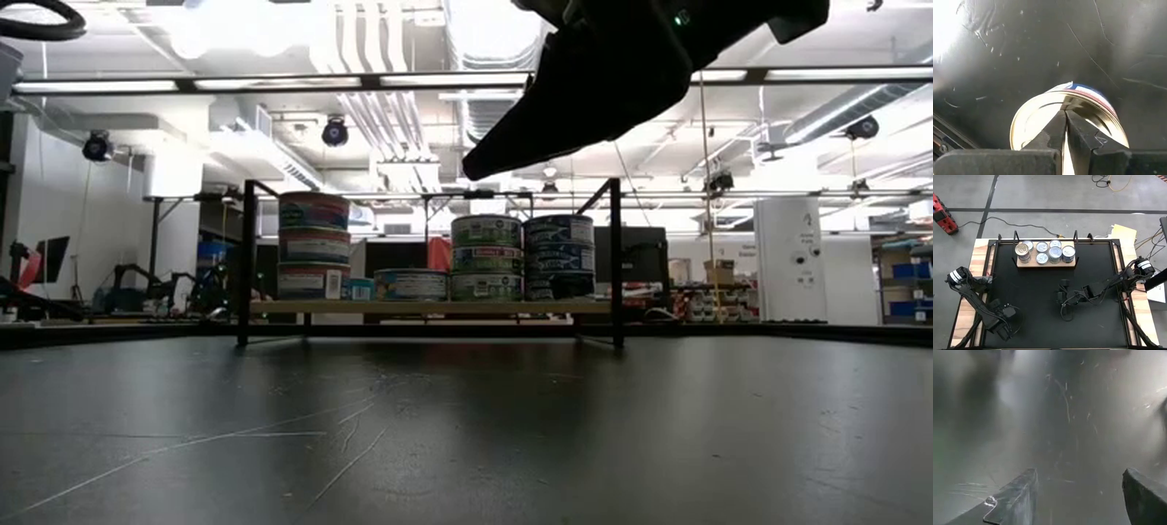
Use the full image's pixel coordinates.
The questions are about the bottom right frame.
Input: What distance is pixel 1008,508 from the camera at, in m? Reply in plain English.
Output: In camera coordinates, pixel 1008,508 has a depth of 0.067 m.
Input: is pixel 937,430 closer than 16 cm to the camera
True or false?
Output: false
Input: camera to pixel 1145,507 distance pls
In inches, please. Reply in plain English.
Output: The camera sees pixel 1145,507 at a depth of 3.2 in.
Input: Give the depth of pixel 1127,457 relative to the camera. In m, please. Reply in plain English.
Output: Pixel 1127,457 is at a depth of 0.271 m.
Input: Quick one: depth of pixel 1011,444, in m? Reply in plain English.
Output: Pixel 1011,444 lies at roughly 0.249 m from the camera.
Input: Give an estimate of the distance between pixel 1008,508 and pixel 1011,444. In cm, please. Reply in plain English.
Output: From pixel 1008,508 to pixel 1011,444 it is 18.5 cm.
